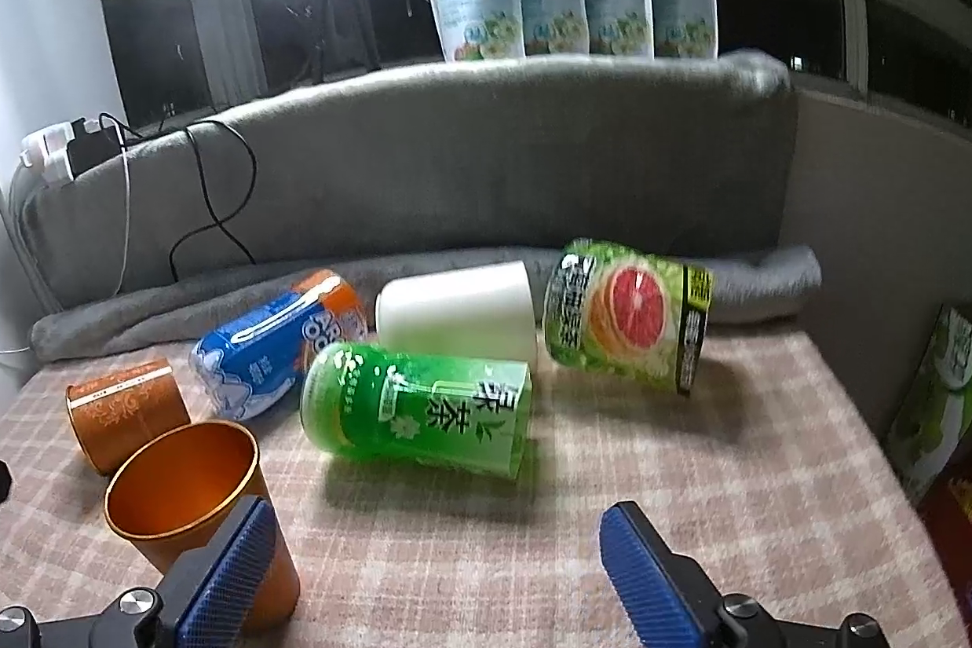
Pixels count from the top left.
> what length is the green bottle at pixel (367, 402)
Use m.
It's about 0.116 m long.
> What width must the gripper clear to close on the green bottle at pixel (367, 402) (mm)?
The green bottle at pixel (367, 402): about 53 mm.
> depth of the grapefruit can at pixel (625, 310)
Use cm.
Roughly 25.3 cm.
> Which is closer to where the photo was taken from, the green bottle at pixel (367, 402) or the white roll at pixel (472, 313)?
The nearer one is the green bottle.
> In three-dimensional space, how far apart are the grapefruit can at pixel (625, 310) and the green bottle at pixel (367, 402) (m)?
~0.148 m
